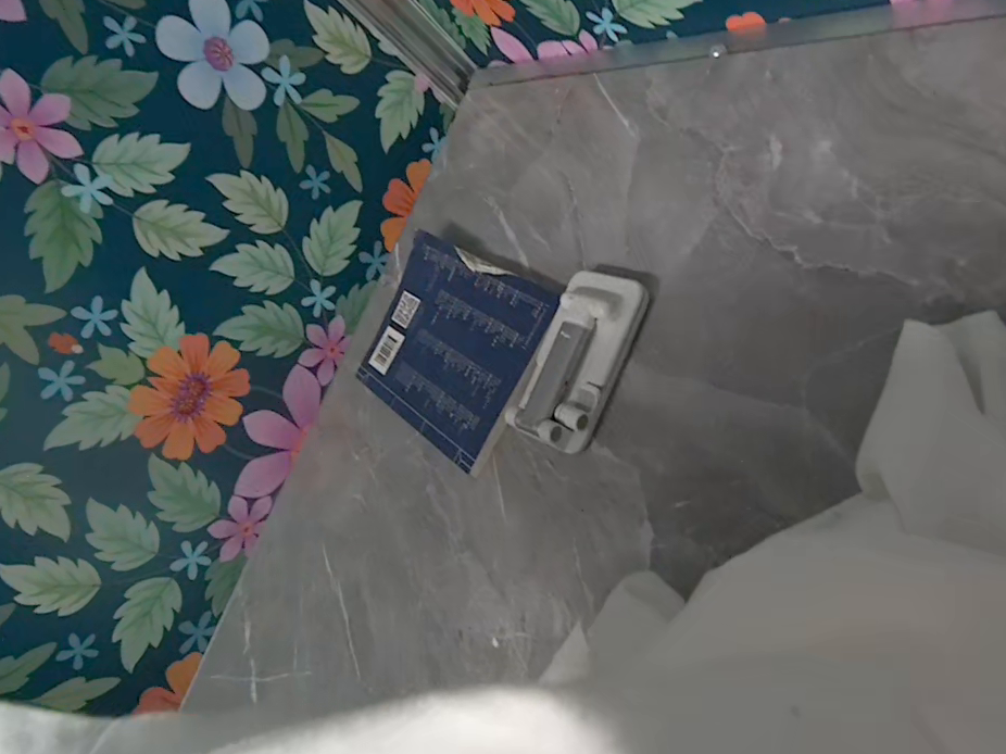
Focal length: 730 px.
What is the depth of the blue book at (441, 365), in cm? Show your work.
Actual size ≈ 12.8 cm
Edges: (413, 426), (490, 264)
Size in pixels = sqrt((490 - 413)^2 + (426 - 264)^2) = 179 px
Distance from the camera = focal length * actual size / size in pixels = 730 * 12.8 / 179 = 52.2 cm
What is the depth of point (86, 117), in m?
0.561
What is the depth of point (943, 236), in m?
0.367
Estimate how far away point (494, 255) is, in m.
0.581
